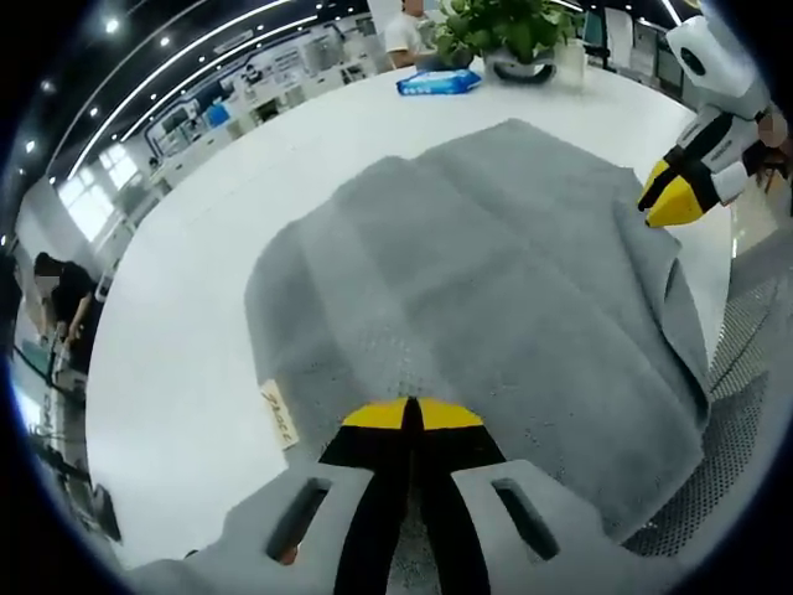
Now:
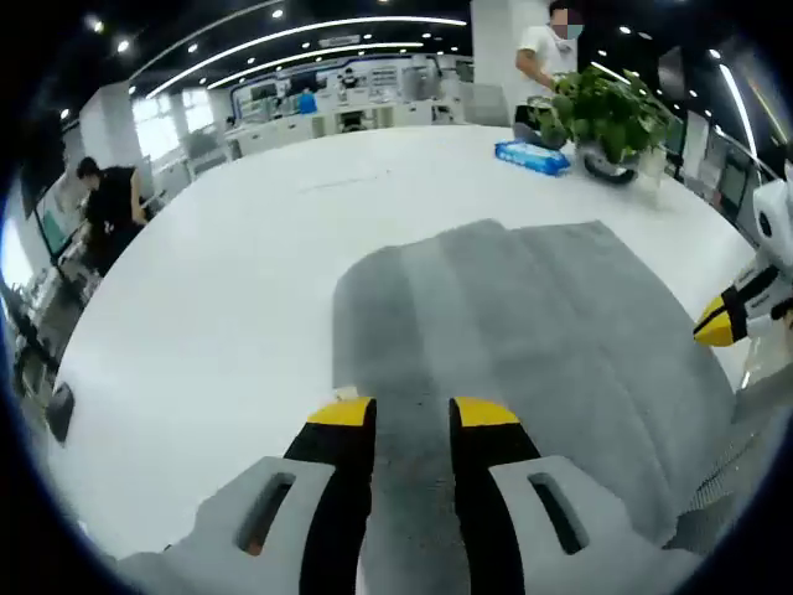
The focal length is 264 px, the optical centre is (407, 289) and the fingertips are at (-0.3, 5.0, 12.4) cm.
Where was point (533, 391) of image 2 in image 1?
[461, 322]
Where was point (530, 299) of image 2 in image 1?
[442, 221]
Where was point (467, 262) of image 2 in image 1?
[366, 207]
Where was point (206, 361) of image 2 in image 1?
[174, 407]
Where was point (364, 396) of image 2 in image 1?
[283, 386]
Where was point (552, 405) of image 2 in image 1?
[491, 333]
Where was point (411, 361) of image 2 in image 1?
[316, 334]
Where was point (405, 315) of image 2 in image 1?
[305, 288]
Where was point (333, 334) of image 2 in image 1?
[250, 334]
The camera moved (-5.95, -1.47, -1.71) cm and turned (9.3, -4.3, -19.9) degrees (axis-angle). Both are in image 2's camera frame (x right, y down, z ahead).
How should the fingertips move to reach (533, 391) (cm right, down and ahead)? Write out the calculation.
Same point in image 1: (461, 322)
Lens distortion: too large to triangulate
Estimated depth ≈ 15.6 cm
Right of the camera ≈ 8.7 cm
Down from the camera ≈ 7.0 cm
Offset = (right, down, depth) − fingertips = (8.7, 7.0, 15.6) − (-0.3, 5.0, 12.4) = (9.0, 2.0, 3.2) cm
If I closed now, would that point be between the fingertips? no
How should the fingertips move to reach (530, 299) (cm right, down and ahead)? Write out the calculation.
Same point in image 1: (442, 221)
Lens distortion: too large to triangulate
Estimated depth ≈ 22.1 cm
Right of the camera ≈ 11.3 cm
Down from the camera ≈ 0.9 cm
Offset = (right, down, depth) − fingertips = (11.3, 0.9, 22.1) − (-0.3, 5.0, 12.4) = (11.6, -4.1, 9.7) cm
If I closed now, would that point be between the fingertips? no
